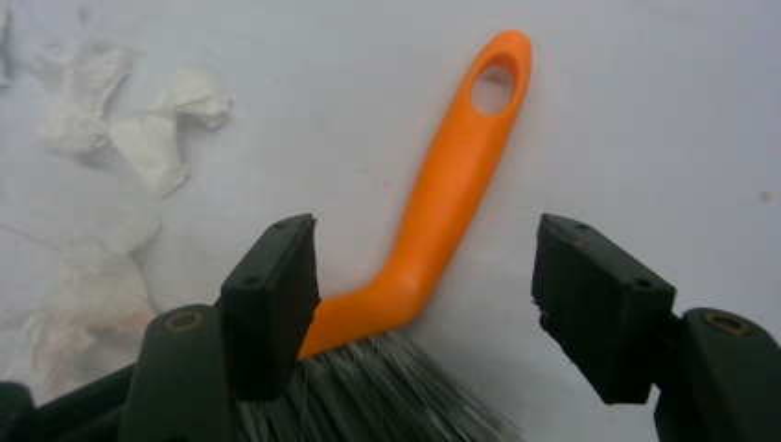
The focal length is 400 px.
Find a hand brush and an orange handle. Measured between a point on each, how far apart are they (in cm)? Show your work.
Hand brush: pixel (369, 391), depth ≈ 13.1 cm
Orange handle: pixel (374, 308), depth ≈ 13.1 cm
Gap across the image ≈ 2.7 cm
Depth gap = 13.1 - 13.1 = 0.0 cm
Straight-line distance = √(gap across the image² + depth gap²) = √(2.7² + 0.0²) = 2.7 cm
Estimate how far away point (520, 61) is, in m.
0.140
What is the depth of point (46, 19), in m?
0.169
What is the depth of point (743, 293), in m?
0.142
